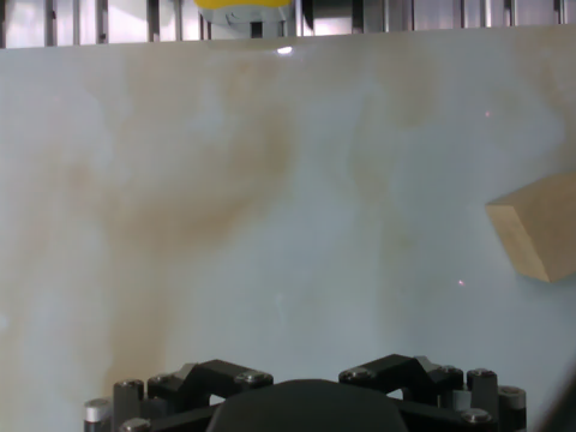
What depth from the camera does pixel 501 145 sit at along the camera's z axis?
418 millimetres

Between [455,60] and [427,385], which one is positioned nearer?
[427,385]

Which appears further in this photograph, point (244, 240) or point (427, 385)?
point (244, 240)

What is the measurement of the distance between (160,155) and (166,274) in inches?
3.64

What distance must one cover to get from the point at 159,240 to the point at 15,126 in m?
0.140

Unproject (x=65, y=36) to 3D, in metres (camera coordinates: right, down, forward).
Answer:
(-0.172, -0.139, 0.431)

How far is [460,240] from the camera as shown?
41.9cm

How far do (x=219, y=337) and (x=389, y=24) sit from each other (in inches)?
11.01

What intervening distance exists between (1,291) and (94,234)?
0.270 feet

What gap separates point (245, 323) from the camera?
42.6 centimetres

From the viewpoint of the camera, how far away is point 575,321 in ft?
1.367

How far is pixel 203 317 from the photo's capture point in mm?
427

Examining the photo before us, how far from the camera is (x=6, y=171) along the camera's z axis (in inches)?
16.94

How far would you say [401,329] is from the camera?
16.59 inches

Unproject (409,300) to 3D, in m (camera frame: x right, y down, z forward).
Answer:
(0.095, 0.066, 0.421)

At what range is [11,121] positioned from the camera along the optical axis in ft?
1.410

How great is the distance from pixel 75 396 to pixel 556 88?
44.4cm

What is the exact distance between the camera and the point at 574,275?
0.417 metres

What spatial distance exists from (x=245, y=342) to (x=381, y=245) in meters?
0.130

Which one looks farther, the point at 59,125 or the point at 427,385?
the point at 59,125

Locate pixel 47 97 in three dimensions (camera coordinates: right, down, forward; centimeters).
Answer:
(-18.5, -9.1, 42.9)
